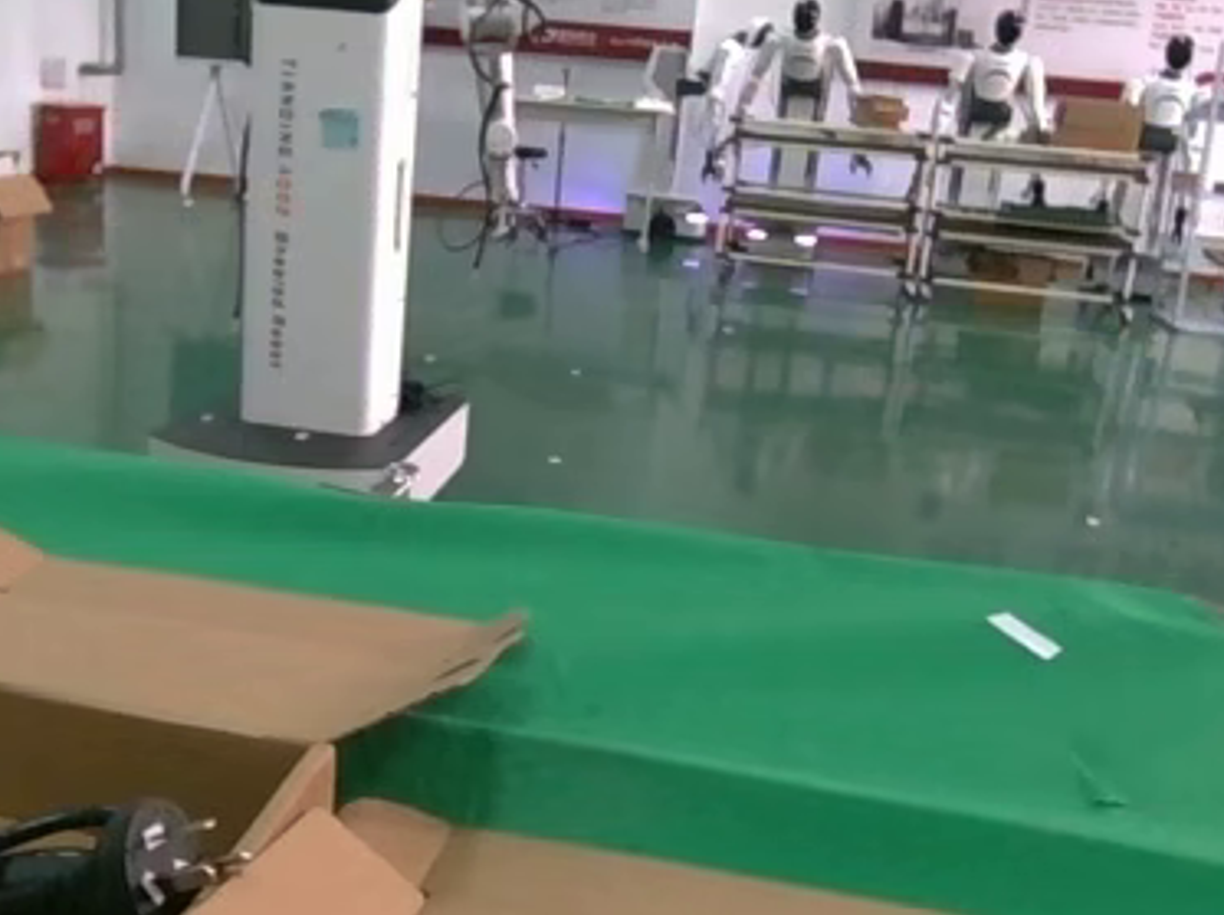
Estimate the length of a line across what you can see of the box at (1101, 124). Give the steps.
Actual span ≈ 34.8 cm
Edges: (1059, 122), (1141, 127)
Span in pixels = sqrt((1141 - 1059)^2 + (127 - 122)^2) = 82 px
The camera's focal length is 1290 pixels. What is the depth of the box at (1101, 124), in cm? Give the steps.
Depth = focal length * actual span / span in pixels = 1290 * 34.8 / 82 = 547.5 cm
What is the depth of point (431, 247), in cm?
586.4
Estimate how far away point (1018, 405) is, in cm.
423.0
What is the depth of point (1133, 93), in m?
6.083
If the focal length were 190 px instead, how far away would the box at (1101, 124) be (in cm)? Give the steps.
Depth = focal length * actual span / span in pixels = 190 * 34.8 / 82 = 80.6 cm
